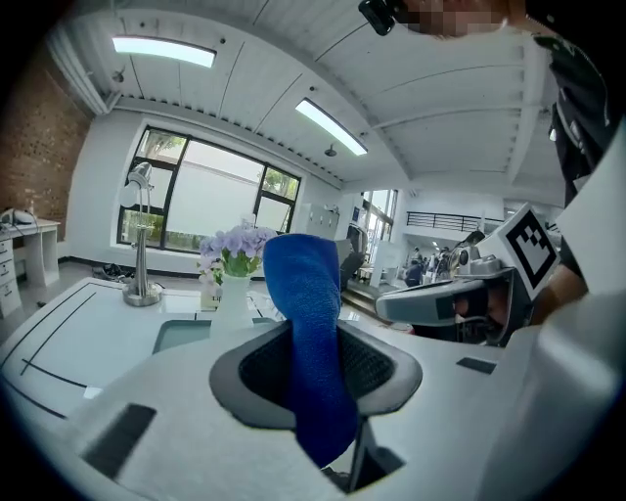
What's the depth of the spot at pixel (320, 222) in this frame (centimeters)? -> Roughly 337.1 cm
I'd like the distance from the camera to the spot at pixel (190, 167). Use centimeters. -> Roughly 207.4 cm
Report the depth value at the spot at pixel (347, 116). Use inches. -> Roughly 64.8 in
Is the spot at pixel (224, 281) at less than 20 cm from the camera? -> No
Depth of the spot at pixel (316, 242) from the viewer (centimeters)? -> Roughly 11.4 cm
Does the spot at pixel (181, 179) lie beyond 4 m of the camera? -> No
